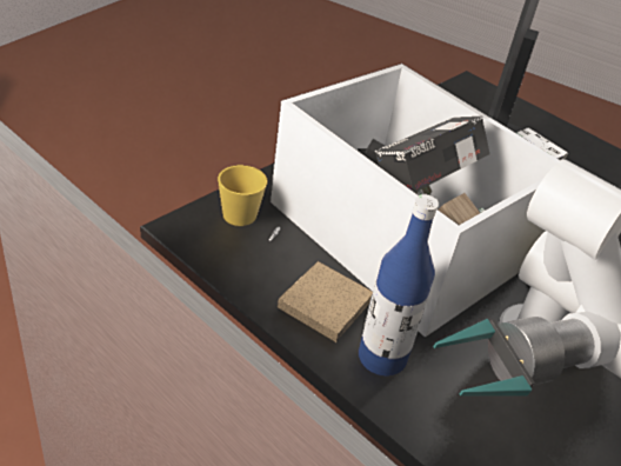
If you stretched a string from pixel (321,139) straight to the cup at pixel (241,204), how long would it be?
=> approx 19.0 centimetres
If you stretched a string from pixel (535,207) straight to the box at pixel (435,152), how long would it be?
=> approx 27.0 centimetres
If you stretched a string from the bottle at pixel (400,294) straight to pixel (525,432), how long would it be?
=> approx 28.1 centimetres
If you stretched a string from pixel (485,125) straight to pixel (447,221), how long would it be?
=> approx 32.2 centimetres
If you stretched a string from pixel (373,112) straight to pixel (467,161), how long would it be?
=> approx 27.2 centimetres
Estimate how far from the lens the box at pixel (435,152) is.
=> The box at pixel (435,152) sits about 109.5 centimetres away.
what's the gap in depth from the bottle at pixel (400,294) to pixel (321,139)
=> It's 19.6 centimetres farther away.
